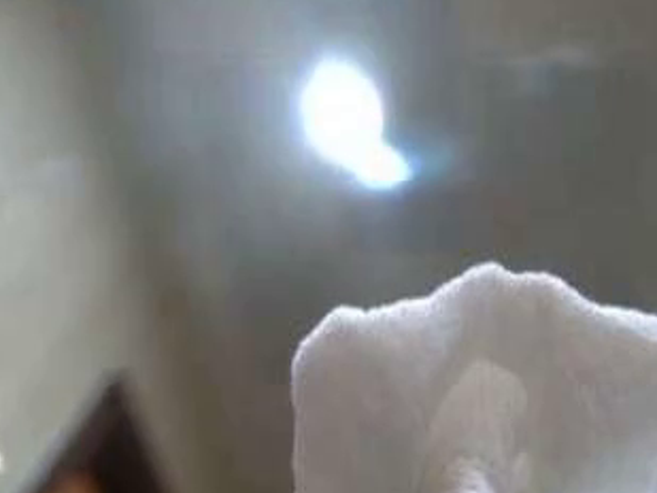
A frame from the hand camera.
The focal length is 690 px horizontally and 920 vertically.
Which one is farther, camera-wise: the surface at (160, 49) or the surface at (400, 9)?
surface at (160, 49)
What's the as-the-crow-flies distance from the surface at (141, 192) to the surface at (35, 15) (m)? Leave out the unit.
0.28
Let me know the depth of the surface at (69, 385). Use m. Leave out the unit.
1.28
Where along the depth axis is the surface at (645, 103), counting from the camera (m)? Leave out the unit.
0.91
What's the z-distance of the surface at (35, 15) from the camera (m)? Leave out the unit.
1.24
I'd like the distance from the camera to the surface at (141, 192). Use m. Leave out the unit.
1.40
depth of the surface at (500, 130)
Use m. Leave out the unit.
1.02
